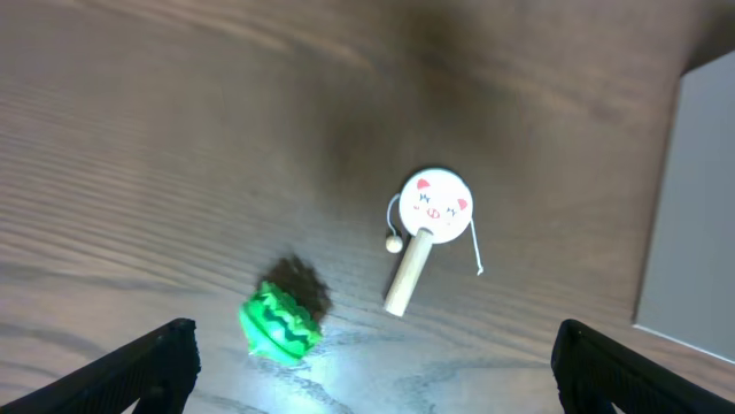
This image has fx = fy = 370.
Operator: How far past the fingertips, in the pointing direction, is the small green toy? Tell me briefly.
Robot: 91 millimeters more.
Operator: Compared with the jaws, is the small green toy on the left or the right? Tell me briefly.
Robot: Confirmed: left.
